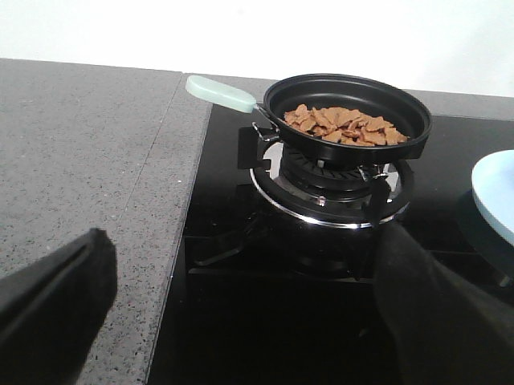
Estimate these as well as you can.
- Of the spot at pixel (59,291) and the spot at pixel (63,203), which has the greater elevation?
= spot at pixel (59,291)
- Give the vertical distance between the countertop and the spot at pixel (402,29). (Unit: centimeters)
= 9.5
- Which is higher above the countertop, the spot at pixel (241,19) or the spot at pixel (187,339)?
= spot at pixel (241,19)
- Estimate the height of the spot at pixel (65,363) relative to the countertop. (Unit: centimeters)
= 18.2
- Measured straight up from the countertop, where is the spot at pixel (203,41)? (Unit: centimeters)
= 5.3
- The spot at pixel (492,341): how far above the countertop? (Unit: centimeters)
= 20.3
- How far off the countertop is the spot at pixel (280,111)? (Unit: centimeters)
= 6.9
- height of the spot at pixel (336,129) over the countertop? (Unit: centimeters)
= 7.7
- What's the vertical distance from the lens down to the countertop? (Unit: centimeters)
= 26.2
